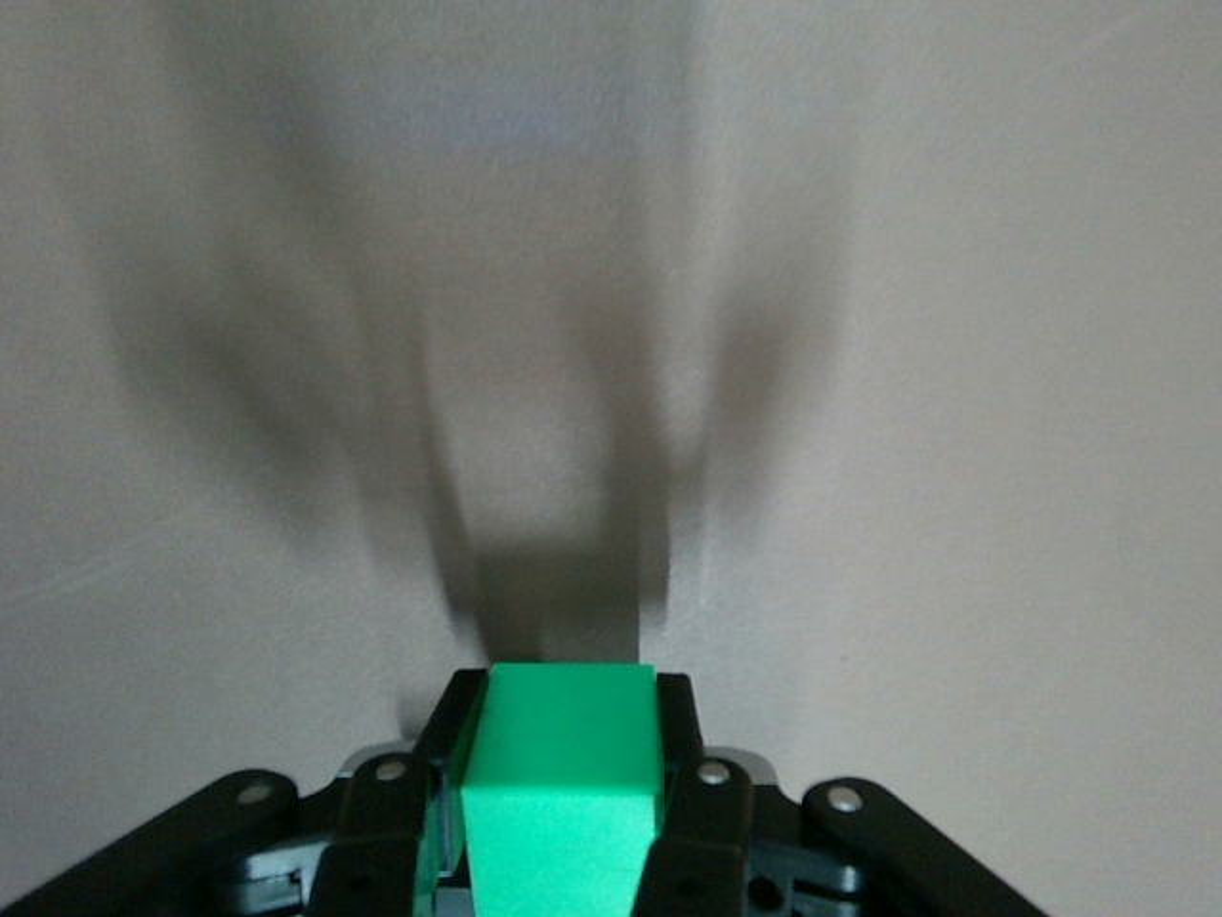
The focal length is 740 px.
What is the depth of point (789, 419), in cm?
15.5
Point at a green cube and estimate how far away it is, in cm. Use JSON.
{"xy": [562, 784], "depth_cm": 11.8}
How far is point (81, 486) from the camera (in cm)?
15.0
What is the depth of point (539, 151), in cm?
13.0
